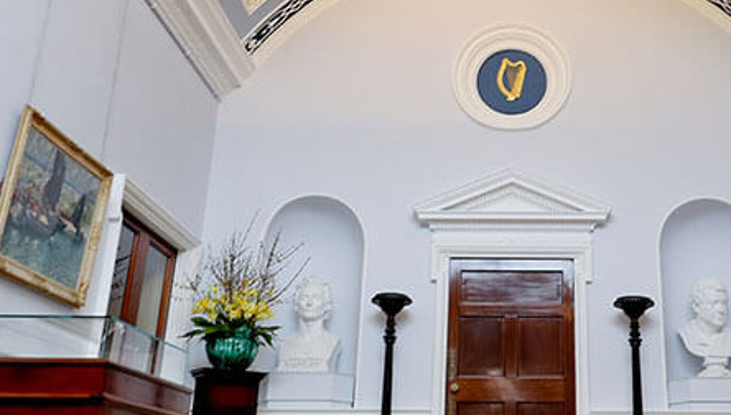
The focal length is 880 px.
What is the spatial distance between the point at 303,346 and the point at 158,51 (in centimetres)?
268

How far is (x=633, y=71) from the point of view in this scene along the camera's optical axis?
8.02 meters

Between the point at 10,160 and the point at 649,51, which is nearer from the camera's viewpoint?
the point at 10,160

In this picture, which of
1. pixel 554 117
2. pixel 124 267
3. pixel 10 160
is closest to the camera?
pixel 10 160

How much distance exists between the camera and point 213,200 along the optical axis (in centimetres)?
822

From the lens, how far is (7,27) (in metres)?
4.97

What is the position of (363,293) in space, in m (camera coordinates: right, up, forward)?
(0.00, -0.73, 7.73)

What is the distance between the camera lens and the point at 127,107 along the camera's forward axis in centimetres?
650

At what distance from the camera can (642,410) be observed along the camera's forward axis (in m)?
7.00

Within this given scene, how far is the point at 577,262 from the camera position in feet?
24.8

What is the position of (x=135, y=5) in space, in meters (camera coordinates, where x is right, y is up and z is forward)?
(-1.64, 1.47, 6.61)

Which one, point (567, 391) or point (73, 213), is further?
point (567, 391)

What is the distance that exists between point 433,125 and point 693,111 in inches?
95.3

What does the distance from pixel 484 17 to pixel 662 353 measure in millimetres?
3566

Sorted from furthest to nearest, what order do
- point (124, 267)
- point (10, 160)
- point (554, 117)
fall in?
point (554, 117), point (124, 267), point (10, 160)

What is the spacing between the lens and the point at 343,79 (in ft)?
27.6

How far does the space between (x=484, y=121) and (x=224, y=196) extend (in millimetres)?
2452

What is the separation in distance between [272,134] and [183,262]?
4.61 feet

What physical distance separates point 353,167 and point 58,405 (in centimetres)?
429

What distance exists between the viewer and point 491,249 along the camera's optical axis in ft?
25.2

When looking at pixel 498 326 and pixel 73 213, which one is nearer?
pixel 73 213

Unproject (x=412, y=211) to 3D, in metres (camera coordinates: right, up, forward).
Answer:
(0.43, -0.03, 7.92)

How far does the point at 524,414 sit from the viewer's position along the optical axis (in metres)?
7.31
